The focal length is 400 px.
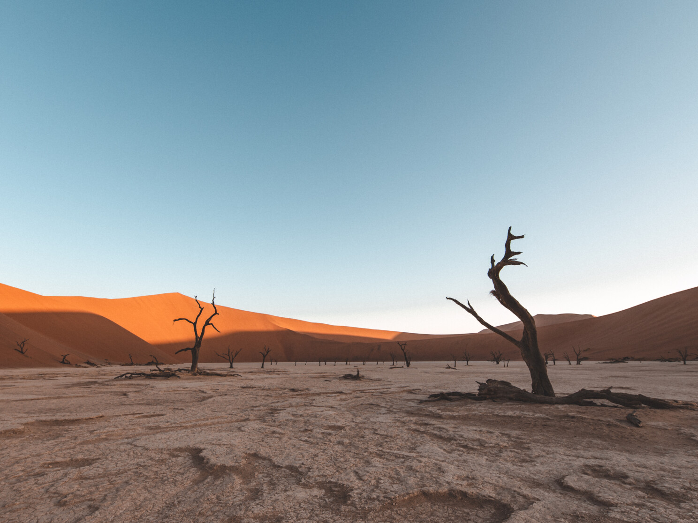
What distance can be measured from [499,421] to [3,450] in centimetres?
530

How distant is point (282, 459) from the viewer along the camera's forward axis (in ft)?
10.6

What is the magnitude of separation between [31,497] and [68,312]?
55470 millimetres

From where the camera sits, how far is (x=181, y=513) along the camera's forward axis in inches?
85.3

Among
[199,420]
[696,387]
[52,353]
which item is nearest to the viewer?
[199,420]

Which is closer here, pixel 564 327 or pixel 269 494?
pixel 269 494

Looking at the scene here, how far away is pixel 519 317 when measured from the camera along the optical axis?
7945 millimetres

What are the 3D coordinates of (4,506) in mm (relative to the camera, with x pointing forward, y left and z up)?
(2254, 2041, -1460)

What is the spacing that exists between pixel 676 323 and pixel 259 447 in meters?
51.6

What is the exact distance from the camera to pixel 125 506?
7.37 feet

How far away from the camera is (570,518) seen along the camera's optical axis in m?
2.14

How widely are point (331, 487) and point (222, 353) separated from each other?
2359 inches

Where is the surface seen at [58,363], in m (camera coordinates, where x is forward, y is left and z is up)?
(27.35, 20.82, -7.37)

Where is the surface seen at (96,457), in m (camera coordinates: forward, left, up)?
(3.27, 2.14, -1.67)

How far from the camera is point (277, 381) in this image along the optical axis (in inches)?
515

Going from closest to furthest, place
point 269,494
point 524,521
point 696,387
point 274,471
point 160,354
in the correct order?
point 524,521 < point 269,494 < point 274,471 < point 696,387 < point 160,354

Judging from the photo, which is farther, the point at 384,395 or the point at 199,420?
the point at 384,395

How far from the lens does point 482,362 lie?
42.2 m

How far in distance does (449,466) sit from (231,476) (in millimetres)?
1575

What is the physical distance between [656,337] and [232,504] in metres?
49.2

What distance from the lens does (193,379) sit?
46.4 feet

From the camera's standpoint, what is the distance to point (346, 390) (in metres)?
9.31

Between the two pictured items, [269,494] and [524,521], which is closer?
[524,521]
